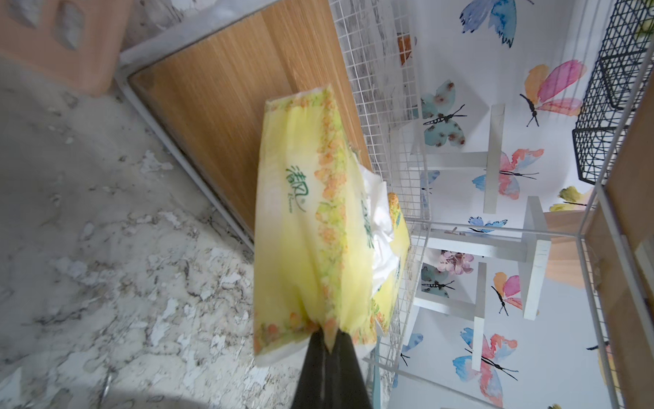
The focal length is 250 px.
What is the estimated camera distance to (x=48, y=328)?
9.8 cm

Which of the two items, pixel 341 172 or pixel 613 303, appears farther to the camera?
pixel 613 303

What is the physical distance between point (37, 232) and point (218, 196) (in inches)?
3.00

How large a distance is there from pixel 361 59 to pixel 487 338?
0.650m

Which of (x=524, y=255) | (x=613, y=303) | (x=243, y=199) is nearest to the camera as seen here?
(x=243, y=199)

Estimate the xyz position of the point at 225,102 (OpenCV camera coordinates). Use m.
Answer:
(-0.058, -0.055, 0.141)

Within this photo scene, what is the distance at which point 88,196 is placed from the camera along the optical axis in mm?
105

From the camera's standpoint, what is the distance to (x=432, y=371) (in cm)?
59.5

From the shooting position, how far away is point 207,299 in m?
0.156

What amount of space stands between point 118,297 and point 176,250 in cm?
3.1

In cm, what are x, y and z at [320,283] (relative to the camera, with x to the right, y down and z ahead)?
(-0.2, 2.6, 8.6)

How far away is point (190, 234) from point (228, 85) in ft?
0.275

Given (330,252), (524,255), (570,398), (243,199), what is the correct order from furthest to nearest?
(570,398), (524,255), (243,199), (330,252)

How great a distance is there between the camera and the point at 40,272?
3.76 inches

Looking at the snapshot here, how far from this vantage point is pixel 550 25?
0.369 m

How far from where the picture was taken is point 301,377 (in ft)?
0.232

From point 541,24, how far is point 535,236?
30.1cm

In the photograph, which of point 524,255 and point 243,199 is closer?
point 243,199

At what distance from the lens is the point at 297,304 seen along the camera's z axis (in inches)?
3.52

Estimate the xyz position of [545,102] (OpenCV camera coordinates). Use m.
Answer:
(0.393, -0.173, 0.441)

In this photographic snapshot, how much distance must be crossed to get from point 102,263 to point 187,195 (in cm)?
4.7

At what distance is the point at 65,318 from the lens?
0.102 m

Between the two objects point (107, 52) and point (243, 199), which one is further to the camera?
point (243, 199)
